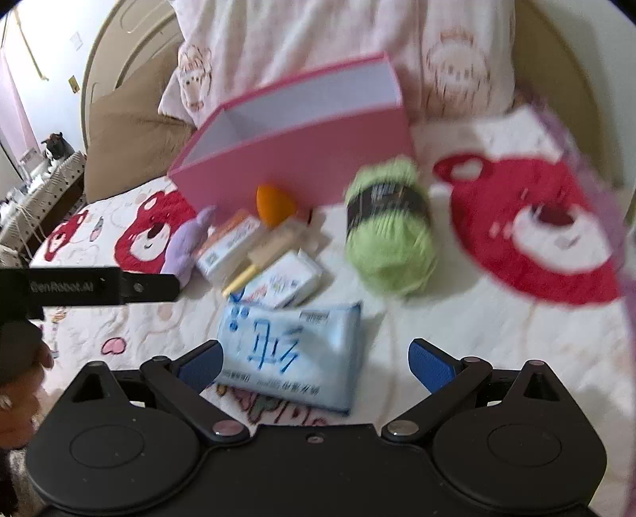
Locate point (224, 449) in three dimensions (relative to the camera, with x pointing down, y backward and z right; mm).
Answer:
(35, -51, -18)

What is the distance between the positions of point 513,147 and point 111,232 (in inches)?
29.08

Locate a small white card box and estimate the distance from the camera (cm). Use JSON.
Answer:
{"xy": [288, 280], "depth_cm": 26.3}

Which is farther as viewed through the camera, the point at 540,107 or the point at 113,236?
the point at 113,236

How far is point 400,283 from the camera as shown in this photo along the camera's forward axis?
0.642ft

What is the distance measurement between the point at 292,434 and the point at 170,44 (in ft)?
2.892

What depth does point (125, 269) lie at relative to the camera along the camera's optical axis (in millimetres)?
420

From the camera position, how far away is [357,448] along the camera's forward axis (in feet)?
0.172

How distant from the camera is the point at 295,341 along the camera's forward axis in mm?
212

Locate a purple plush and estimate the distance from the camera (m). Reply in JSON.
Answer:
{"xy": [185, 248], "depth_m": 0.326}

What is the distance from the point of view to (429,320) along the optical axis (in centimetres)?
21.0

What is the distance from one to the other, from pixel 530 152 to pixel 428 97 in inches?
6.67

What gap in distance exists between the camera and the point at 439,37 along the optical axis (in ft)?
0.936

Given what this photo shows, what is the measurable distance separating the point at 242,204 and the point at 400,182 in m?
0.197

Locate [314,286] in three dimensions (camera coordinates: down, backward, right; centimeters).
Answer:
(0.9, -26.2, 0.0)

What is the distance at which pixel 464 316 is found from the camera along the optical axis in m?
0.200

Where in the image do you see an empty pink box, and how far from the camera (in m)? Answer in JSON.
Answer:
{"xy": [310, 151], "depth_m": 0.267}

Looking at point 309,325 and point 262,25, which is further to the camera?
point 262,25

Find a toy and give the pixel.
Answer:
(57, 146)

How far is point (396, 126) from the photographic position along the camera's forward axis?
0.759 ft

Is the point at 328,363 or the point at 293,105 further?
the point at 293,105

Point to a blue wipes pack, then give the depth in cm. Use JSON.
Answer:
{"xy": [294, 350], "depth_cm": 21.1}

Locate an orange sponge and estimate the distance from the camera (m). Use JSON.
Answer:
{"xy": [274, 203], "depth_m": 0.304}
